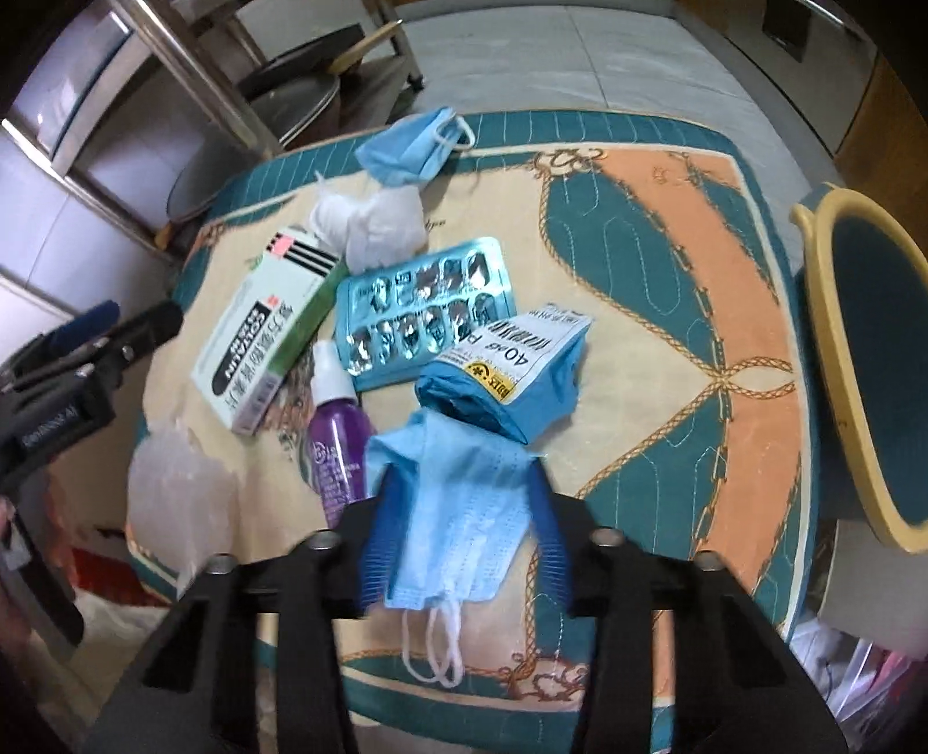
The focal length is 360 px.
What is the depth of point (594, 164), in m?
0.189
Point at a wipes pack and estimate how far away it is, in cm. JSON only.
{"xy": [507, 380], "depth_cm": 12.6}
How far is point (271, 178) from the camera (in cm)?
25.8
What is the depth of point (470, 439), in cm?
12.0
